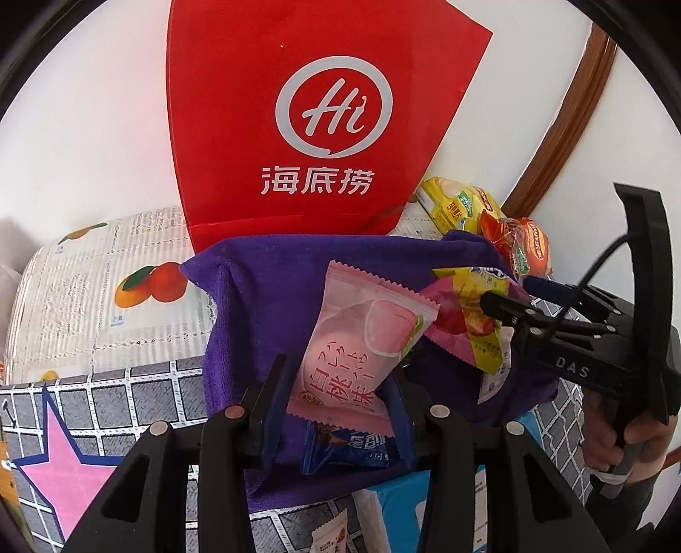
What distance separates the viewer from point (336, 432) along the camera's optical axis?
152 millimetres

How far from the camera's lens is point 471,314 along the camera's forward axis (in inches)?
7.27

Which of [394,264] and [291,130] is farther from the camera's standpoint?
[394,264]

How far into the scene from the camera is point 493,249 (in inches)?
11.77

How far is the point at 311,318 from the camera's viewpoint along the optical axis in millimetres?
226

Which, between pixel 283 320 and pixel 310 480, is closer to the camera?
pixel 310 480

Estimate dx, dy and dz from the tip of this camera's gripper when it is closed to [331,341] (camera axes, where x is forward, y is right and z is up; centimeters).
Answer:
(-2.1, -0.1, 1.5)

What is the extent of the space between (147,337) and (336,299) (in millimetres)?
177

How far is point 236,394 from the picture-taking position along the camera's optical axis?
150 mm

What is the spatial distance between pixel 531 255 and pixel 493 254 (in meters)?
0.108

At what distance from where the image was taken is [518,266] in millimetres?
310

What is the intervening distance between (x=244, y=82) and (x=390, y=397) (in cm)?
18.4

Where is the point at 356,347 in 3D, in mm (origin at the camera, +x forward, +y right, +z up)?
(107, 8, -21)

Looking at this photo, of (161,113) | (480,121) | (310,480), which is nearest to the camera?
(310,480)

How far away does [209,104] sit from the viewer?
114mm

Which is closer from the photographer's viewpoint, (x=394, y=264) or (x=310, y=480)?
(x=310, y=480)

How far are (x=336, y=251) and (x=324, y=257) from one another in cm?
1.3

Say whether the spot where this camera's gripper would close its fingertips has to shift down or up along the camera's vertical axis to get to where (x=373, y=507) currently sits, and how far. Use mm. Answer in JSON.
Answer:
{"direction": "down", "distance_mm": 88}

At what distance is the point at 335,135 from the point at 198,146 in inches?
3.87

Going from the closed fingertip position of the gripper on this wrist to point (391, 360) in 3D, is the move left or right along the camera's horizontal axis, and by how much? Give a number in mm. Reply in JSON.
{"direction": "right", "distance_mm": 23}

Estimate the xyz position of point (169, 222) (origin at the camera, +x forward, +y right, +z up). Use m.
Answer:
(0.255, -0.197, 0.087)

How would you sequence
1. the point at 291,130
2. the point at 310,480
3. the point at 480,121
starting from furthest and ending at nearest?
the point at 480,121
the point at 291,130
the point at 310,480

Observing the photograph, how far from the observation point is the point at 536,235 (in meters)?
0.337

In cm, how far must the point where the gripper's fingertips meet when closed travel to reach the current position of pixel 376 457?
8.0

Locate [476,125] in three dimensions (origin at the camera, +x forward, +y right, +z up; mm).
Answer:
(327, 240, 290)

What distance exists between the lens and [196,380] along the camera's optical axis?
0.566 ft

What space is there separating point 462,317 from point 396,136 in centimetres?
15.5
